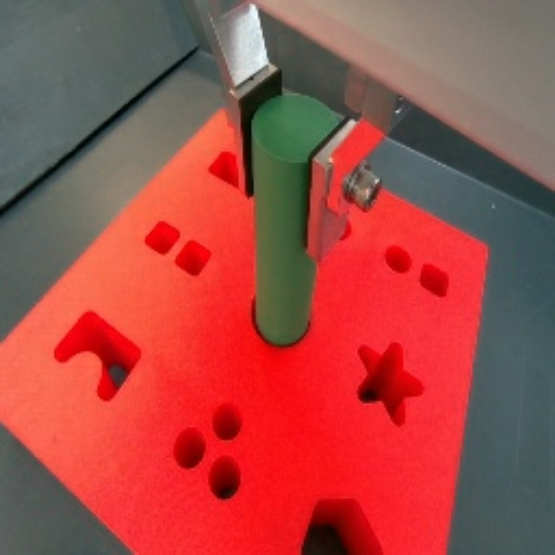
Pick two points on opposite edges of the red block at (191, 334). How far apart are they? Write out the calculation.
Real size ~ 24.7 cm
Endpoints: (32, 312), (472, 374)
Apparent size = sqrt((472 - 32)**2 + (374 - 312)**2) = 444 px
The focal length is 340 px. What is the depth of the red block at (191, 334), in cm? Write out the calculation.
Distance = focal length * real size / apparent size = 340 * 24.7 / 444 = 18.9 cm
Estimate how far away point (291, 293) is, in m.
0.163
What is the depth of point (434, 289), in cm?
23.1
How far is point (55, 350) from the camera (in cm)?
17.7
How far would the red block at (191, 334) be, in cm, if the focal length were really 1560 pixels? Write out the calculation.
Distance = focal length * real size / apparent size = 1560 * 24.7 / 444 = 86.8 cm
